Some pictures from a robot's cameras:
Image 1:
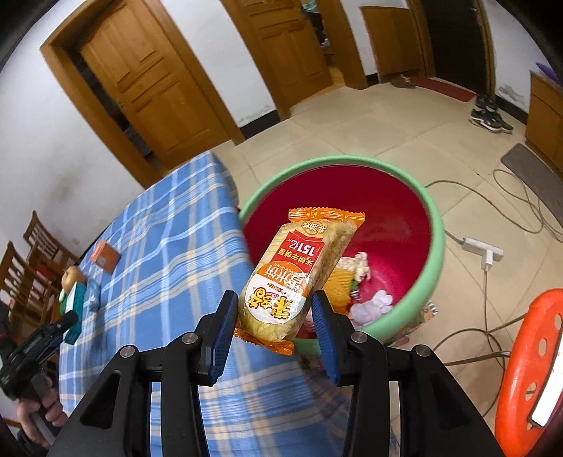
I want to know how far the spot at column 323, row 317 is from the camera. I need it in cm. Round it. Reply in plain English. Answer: It's roughly 9 centimeters from the lens.
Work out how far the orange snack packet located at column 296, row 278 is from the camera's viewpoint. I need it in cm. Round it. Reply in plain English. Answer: 12 centimeters, roughly.
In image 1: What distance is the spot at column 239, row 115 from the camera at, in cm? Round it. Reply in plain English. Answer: 153 centimeters or so.
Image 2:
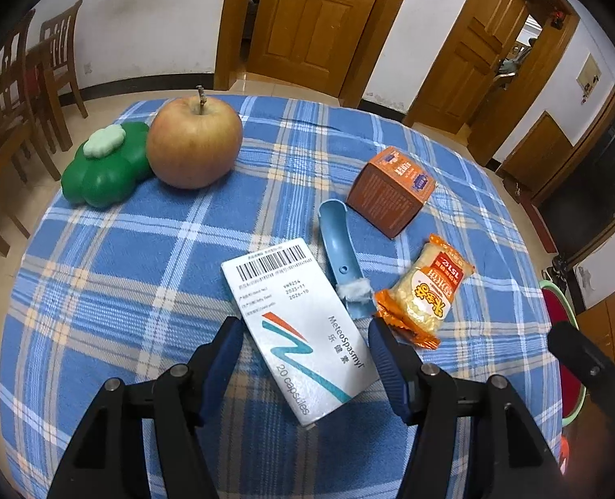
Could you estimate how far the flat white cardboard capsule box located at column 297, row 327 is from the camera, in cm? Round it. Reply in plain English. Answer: The flat white cardboard capsule box located at column 297, row 327 sits about 11 centimeters away.
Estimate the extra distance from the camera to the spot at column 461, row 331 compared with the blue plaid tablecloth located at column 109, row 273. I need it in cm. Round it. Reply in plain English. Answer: It's 4 centimeters deeper.
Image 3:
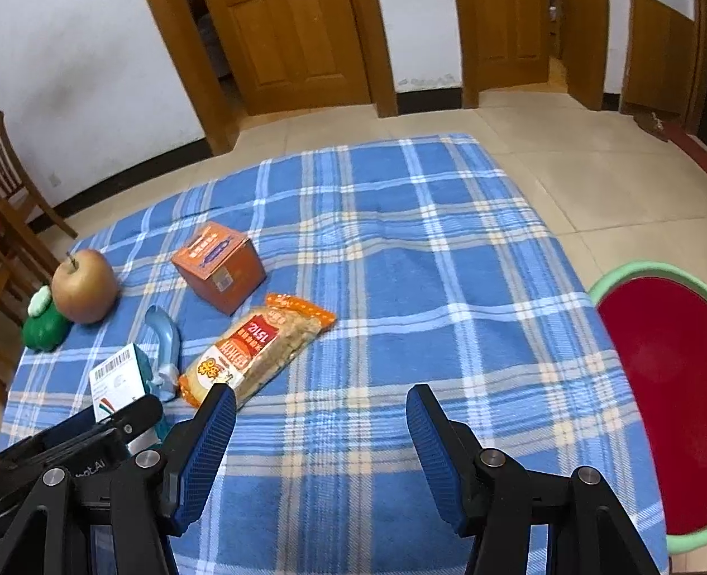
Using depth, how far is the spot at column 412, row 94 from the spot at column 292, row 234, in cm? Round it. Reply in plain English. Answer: Estimated: 158 centimeters.
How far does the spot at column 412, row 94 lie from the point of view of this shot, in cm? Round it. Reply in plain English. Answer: 152 centimeters, roughly.
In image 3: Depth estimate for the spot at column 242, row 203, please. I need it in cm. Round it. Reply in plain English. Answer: Around 32 centimeters.
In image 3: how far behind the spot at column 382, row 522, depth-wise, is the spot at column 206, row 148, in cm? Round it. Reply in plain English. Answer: Depth difference is 147 centimeters.
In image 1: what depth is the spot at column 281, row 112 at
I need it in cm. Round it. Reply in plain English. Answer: About 162 centimeters from the camera.
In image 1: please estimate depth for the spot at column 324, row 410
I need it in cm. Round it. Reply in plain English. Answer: 17 centimeters, roughly.
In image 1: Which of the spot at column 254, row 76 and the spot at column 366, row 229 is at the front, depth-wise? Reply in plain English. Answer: It's the spot at column 366, row 229.
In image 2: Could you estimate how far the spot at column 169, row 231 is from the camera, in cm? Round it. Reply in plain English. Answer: Roughly 14 centimeters from the viewpoint.
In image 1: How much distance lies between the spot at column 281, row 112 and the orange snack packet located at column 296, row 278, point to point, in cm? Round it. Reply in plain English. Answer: That's roughly 187 centimeters.
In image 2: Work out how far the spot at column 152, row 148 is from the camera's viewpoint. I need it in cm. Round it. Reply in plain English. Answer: The camera is 12 centimeters from the spot at column 152, row 148.
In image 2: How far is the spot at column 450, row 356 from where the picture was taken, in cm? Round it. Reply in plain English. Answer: Looks like 14 centimeters.
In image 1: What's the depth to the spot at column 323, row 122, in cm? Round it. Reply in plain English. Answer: 142 centimeters or so.
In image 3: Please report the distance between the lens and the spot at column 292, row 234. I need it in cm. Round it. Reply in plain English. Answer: 28 centimeters from the camera.
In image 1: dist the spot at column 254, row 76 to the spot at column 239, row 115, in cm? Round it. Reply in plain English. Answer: I'd say 35 centimeters.
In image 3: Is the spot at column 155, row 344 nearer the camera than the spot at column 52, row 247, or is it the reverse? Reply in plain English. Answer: It looks like the spot at column 155, row 344 is nearer.
